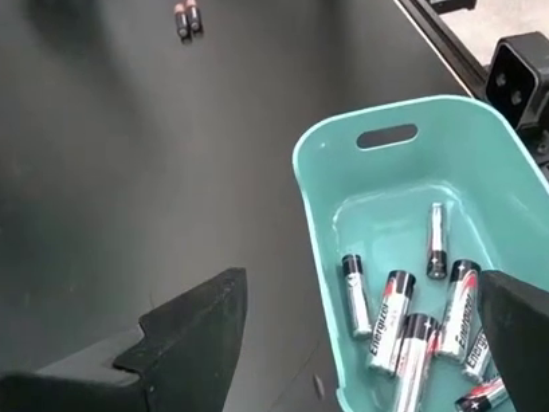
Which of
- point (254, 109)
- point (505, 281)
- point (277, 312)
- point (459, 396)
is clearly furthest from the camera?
point (254, 109)

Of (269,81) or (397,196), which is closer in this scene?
(397,196)

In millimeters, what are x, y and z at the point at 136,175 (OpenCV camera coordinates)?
(-95, -21, 318)

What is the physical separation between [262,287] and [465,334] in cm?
10.9

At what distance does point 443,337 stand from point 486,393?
1.18 inches

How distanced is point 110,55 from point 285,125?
20.3cm

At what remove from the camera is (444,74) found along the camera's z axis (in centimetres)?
32.4

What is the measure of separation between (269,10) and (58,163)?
23.5 centimetres

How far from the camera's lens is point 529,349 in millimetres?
78

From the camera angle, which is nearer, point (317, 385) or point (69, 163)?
point (317, 385)

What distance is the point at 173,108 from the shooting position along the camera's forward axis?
357 mm

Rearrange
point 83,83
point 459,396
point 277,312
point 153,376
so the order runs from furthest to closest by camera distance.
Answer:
point 83,83 > point 277,312 > point 459,396 > point 153,376

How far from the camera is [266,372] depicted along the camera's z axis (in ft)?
0.70

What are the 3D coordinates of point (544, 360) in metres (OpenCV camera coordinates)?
(0.049, 0.028, 0.073)

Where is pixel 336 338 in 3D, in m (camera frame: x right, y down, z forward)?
(0.026, 0.056, 0.179)

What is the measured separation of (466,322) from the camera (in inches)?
7.80

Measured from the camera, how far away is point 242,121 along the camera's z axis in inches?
13.07

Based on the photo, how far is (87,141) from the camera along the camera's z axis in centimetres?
35.1

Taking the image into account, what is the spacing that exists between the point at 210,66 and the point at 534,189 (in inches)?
11.31

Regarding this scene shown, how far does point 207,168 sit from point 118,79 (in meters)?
0.15

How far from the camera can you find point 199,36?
41.6 centimetres

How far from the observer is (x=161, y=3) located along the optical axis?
1.539ft
